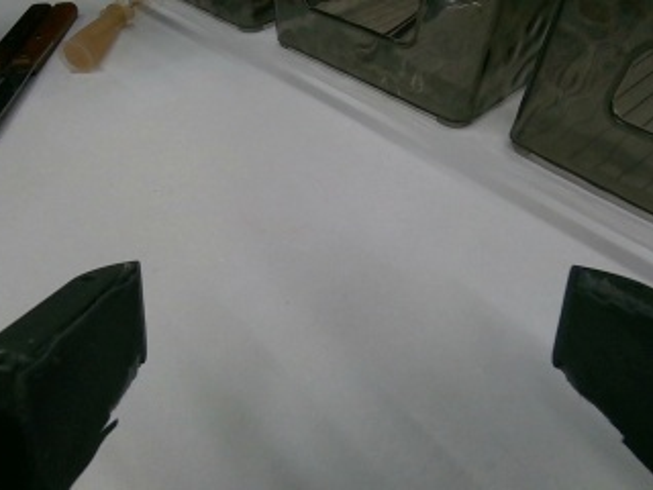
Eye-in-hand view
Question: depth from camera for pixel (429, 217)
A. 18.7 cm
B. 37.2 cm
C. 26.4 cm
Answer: A.

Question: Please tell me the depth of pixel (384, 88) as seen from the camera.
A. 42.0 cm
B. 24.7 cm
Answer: B.

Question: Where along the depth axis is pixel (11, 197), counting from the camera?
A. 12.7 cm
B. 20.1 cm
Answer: B.

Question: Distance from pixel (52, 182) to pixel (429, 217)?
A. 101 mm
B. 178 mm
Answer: B.

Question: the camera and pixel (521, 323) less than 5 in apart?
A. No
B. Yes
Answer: A.

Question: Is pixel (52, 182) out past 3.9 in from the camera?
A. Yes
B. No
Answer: A.

